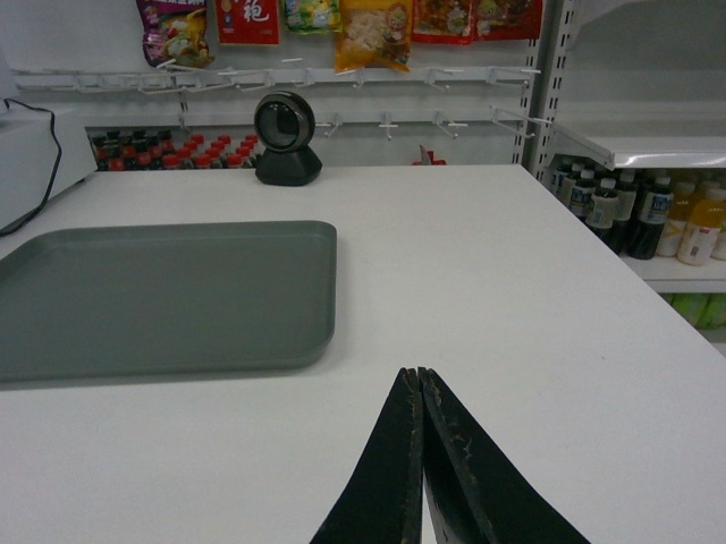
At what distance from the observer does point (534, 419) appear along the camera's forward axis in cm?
30.9

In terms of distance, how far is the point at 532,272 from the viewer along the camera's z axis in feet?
1.589

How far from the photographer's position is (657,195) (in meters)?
1.096

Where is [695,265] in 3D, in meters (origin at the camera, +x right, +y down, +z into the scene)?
(0.816, -0.036, 1.141)

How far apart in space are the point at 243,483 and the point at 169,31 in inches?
44.94

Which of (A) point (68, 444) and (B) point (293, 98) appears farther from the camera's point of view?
(B) point (293, 98)

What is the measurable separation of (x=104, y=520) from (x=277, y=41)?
43.70 inches

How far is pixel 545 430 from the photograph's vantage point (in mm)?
301

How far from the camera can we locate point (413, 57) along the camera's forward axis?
1139 mm

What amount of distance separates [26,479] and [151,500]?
0.270 ft

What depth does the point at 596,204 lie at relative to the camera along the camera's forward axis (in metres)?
1.086

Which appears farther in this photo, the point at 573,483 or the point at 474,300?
the point at 474,300

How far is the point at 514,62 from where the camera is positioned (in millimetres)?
1173

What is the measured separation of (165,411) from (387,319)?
193 millimetres

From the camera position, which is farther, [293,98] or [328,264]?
[293,98]

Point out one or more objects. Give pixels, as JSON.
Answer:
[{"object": "shelf", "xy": [652, 149]}]

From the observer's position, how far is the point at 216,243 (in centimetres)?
53.6

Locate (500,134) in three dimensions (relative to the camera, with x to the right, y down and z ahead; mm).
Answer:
(358, -409, 1268)
